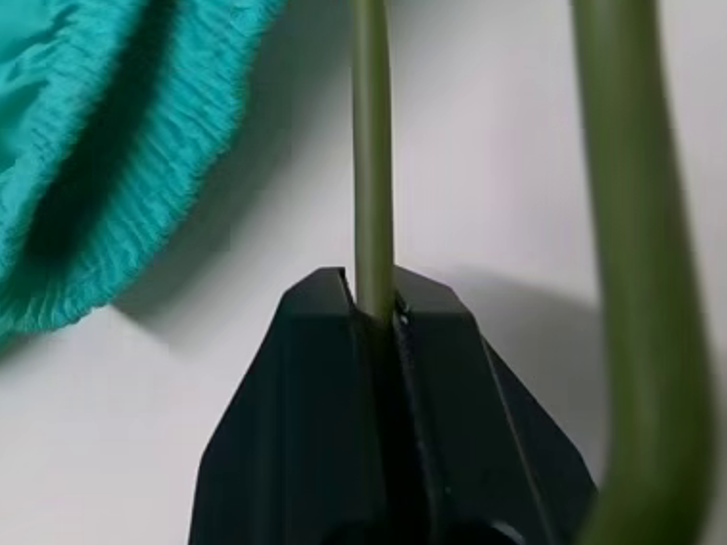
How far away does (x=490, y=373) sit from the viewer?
0.233 ft

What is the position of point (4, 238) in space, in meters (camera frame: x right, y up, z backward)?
(-0.064, 0.006, -0.129)

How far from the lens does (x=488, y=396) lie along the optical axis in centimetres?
6.9

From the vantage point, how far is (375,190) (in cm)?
8.0

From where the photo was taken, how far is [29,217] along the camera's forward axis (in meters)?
0.128

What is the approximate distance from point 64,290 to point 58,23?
5.0 cm

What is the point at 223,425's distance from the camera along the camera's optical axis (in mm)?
68

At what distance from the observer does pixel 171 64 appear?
120 millimetres

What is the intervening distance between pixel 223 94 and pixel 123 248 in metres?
0.033

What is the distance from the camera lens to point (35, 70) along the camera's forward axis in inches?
5.48

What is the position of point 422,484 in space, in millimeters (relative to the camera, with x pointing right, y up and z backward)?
(5, -17, -65)

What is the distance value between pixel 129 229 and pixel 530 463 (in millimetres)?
84

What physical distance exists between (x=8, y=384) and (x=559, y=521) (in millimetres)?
127

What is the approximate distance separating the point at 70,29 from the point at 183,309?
0.053 metres

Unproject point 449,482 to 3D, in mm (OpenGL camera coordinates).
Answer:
(7, -17, -63)

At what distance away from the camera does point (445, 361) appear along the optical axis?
7.1cm

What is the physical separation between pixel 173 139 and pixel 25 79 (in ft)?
0.139

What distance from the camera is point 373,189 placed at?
0.080m
